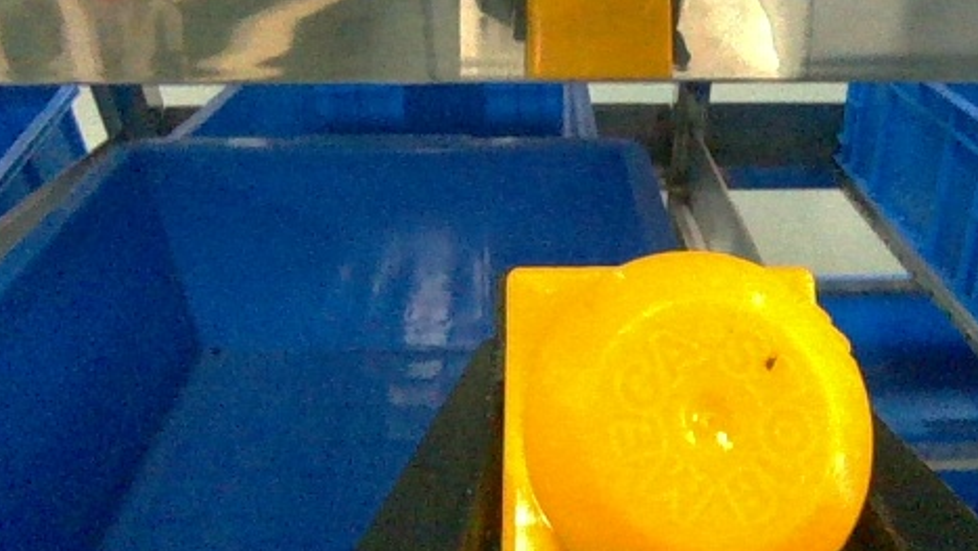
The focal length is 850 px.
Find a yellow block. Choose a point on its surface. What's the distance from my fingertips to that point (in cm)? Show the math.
Where the fingertips would meet: pixel (634, 375), depth ≈ 10.0 cm
Yellow block: pixel (671, 373), depth ≈ 6.9 cm
Forward = object depth − fingertip depth = 6.9 − 10.0 = -3.1 cm
Right of the fingertips ≈ 0.0 cm
Down from the fingertips ≈ -0.7 cm
Total distance = √(forward² + right² + down²) = √((-3.1)² + 0.0² + (-0.7)²) = 3.2 cm
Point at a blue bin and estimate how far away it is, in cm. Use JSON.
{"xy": [139, 443], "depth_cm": 53.5}
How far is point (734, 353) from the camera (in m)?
0.070
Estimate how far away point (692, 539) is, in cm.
6.6
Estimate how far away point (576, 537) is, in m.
0.067
